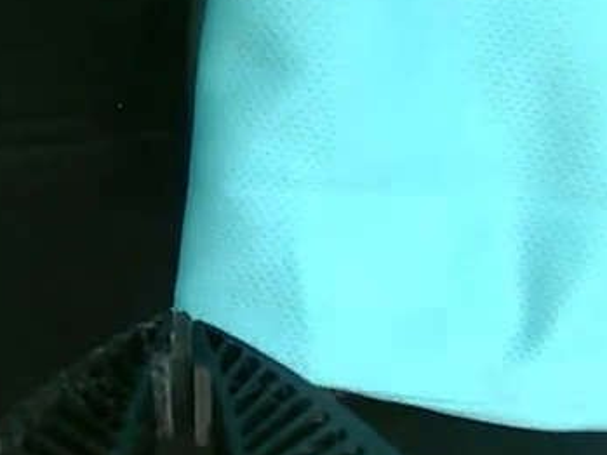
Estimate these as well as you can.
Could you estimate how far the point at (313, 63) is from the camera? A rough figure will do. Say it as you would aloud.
sixteen centimetres
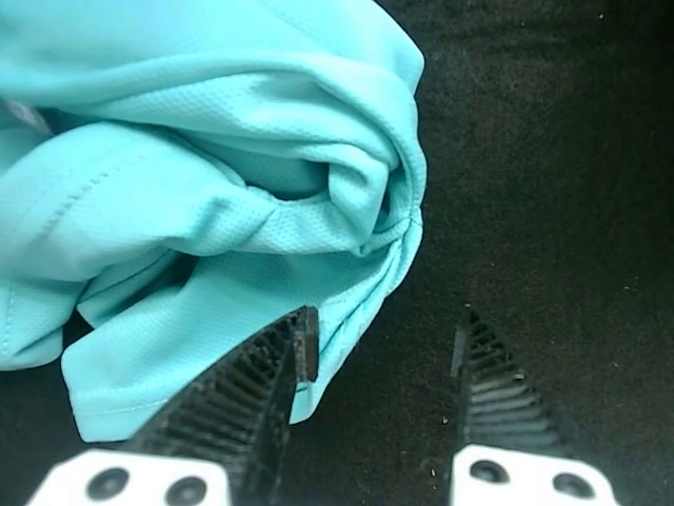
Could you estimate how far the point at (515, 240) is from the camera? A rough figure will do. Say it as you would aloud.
sixteen centimetres
